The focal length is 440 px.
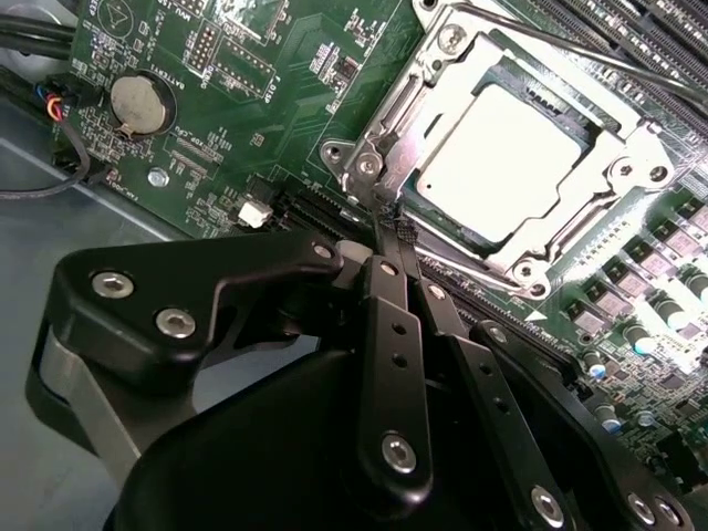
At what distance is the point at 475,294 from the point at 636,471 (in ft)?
0.308

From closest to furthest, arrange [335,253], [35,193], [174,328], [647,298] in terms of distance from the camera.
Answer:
[174,328]
[335,253]
[35,193]
[647,298]

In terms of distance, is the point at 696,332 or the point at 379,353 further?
the point at 696,332

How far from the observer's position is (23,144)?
16.6 cm

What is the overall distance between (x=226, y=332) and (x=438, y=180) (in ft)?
0.292

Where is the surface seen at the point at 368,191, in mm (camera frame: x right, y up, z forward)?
(6, 25, 157)

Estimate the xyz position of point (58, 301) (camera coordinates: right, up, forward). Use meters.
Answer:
(-0.046, -0.006, 0.068)

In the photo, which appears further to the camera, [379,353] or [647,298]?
[647,298]

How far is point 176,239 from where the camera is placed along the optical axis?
17.7 cm

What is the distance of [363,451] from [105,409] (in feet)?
0.127

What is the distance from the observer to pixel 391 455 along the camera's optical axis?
0.062m

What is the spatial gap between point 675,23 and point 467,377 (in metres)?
0.120

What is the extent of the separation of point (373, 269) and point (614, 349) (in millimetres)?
124

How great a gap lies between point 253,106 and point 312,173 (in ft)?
0.100

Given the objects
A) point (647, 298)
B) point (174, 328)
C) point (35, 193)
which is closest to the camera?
point (174, 328)

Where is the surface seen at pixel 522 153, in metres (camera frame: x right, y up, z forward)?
(0.055, 0.035, 0.140)

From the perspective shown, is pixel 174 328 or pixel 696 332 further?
pixel 696 332

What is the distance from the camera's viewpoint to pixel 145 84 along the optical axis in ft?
0.482

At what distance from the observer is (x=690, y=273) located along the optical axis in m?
0.159

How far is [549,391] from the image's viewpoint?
0.102 meters

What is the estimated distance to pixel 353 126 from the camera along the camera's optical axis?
0.151 metres

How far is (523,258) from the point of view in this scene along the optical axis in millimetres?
159

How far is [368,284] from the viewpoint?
0.109 meters
